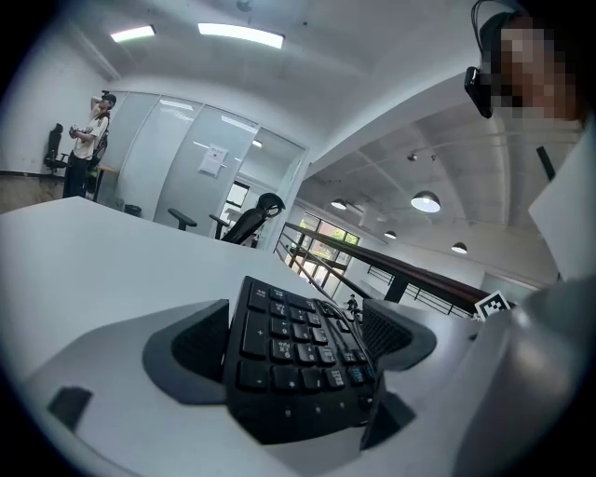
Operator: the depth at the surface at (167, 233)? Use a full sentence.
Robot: Seen from the camera, the surface at (167, 233) lies at a depth of 0.376 metres.
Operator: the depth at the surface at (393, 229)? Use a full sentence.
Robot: Seen from the camera, the surface at (393, 229) lies at a depth of 5.044 metres.
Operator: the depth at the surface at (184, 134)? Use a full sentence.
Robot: Seen from the camera, the surface at (184, 134) lies at a depth of 1.433 metres.
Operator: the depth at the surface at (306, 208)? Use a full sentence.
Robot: Seen from the camera, the surface at (306, 208) lies at a depth of 5.088 metres.
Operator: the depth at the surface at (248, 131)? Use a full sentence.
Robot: Seen from the camera, the surface at (248, 131) lies at a depth of 1.757 metres.
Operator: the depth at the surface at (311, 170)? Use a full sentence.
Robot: Seen from the camera, the surface at (311, 170) lies at a depth of 2.408 metres.
